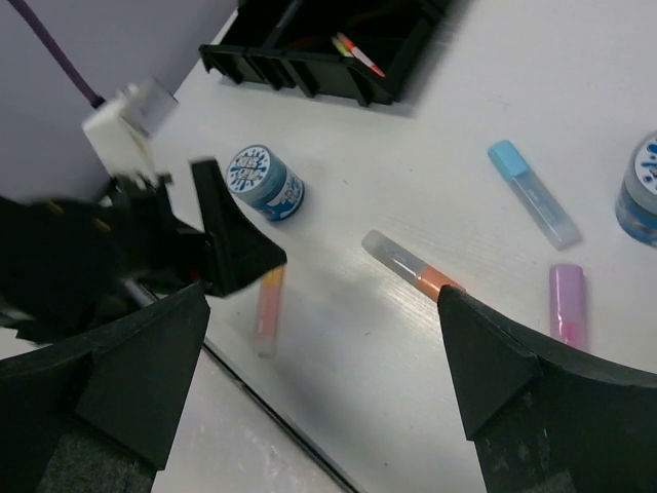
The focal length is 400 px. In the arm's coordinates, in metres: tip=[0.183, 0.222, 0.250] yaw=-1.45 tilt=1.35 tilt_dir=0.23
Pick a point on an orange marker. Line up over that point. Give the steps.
Orange marker: pixel (395, 257)
Spot straight below the gripper: (460, 376)
Gap right in the picture: about -0.046 m
Gap up in the picture: about 0.114 m
Picture right, in the arm's axes = (cos(yaw), sin(yaw)) = (cos(-1.45), sin(-1.45)) = (0.121, -0.993)
Picture up, in the arm's axes = (-sin(yaw), cos(yaw)) = (0.993, 0.121)
Move = gap right * picture right + gap up * picture up = -0.046 * (0.121, -0.993) + 0.114 * (0.993, 0.121) = (0.108, 0.059) m
Target = tip + move = (0.183, 0.222) + (0.108, 0.059) = (0.291, 0.281) m
Length of the move = sqrt(0.108^2 + 0.059^2) = 0.123 m
Lined up already (within 0.02 m)? 0.123 >= 0.02, so no
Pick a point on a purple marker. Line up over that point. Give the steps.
Purple marker: pixel (567, 276)
Spot straight below the gripper: (460, 376)
Gap right in the picture: about 0.095 m
Gap up in the picture: about 0.066 m
Picture right, in the arm's axes = (cos(yaw), sin(yaw)) = (cos(-1.45), sin(-1.45)) = (0.121, -0.993)
Picture up, in the arm's axes = (-sin(yaw), cos(yaw)) = (0.993, 0.121)
Move = gap right * picture right + gap up * picture up = 0.095 * (0.121, -0.993) + 0.066 * (0.993, 0.121) = (0.077, -0.086) m
Target = tip + move = (0.183, 0.222) + (0.077, -0.086) = (0.260, 0.136) m
Length of the move = sqrt(0.077^2 + (-0.086)^2) = 0.115 m
Lined up already (within 0.02 m)? 0.115 >= 0.02, so no
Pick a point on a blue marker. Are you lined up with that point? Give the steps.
Blue marker: pixel (550, 218)
Spot straight below the gripper: (460, 376)
Gap right in the picture: about 0.094 m
Gap up in the picture: about 0.122 m
Picture right, in the arm's axes = (cos(yaw), sin(yaw)) = (cos(-1.45), sin(-1.45)) = (0.121, -0.993)
Picture up, in the arm's axes = (-sin(yaw), cos(yaw)) = (0.993, 0.121)
Move = gap right * picture right + gap up * picture up = 0.094 * (0.121, -0.993) + 0.122 * (0.993, 0.121) = (0.133, -0.079) m
Target = tip + move = (0.183, 0.222) + (0.133, -0.079) = (0.316, 0.143) m
Length of the move = sqrt(0.133^2 + (-0.079)^2) = 0.155 m
Lined up (within 0.02 m)? 0.155 >= 0.02, so no
